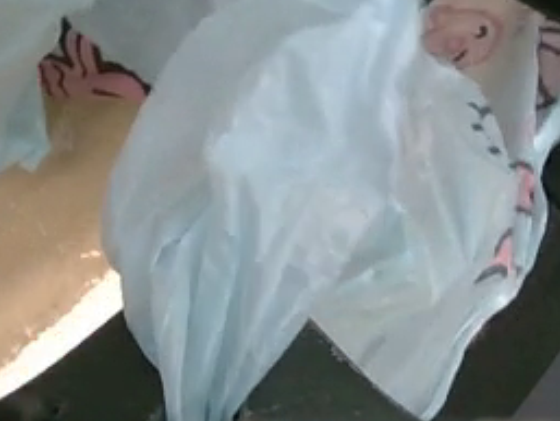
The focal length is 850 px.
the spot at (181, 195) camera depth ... 3.5 inches
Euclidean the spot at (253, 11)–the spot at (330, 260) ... 1.2 inches
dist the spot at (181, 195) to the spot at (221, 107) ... 0.4 inches
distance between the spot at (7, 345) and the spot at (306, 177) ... 12.4 inches
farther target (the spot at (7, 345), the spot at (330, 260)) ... the spot at (7, 345)
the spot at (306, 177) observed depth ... 3.6 inches
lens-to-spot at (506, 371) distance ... 19.4 inches
